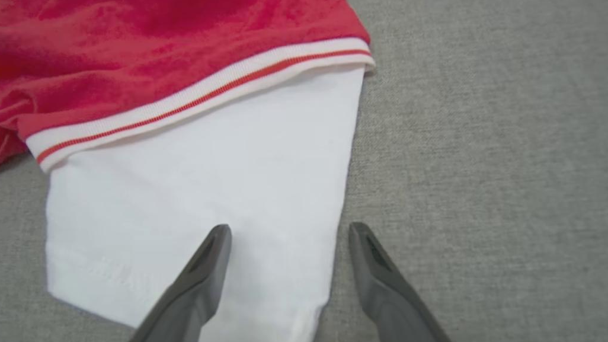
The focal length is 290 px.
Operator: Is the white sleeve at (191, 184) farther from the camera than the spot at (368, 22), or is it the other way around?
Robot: The spot at (368, 22)
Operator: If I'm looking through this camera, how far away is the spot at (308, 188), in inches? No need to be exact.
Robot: 4 in
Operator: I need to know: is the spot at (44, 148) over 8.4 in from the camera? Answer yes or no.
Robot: No
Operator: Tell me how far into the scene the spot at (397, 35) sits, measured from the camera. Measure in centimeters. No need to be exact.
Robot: 14 cm
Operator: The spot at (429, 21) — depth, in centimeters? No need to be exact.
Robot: 14 cm
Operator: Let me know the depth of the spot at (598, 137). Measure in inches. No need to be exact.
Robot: 4 in
